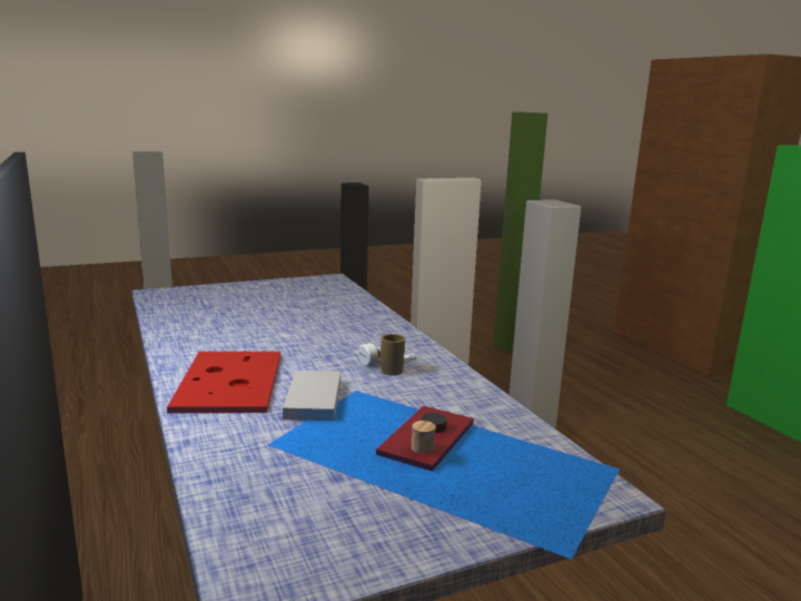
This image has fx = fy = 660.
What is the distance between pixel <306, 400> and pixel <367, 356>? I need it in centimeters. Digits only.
19.0
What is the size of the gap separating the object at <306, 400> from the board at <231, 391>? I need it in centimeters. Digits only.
2.6
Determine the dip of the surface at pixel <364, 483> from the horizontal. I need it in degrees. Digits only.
1
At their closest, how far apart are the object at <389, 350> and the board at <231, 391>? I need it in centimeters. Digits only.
17.4
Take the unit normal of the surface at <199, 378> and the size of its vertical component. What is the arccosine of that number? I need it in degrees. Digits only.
2
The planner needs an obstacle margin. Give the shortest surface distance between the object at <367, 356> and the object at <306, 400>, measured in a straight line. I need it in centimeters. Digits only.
7.2
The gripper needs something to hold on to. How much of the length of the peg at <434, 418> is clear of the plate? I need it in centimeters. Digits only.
1.3
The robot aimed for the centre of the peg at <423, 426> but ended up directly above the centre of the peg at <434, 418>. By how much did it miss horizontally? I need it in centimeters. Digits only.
6.1
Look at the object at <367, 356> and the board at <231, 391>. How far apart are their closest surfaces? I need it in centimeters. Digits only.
13.6
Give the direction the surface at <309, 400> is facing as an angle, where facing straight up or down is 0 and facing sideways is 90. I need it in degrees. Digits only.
0
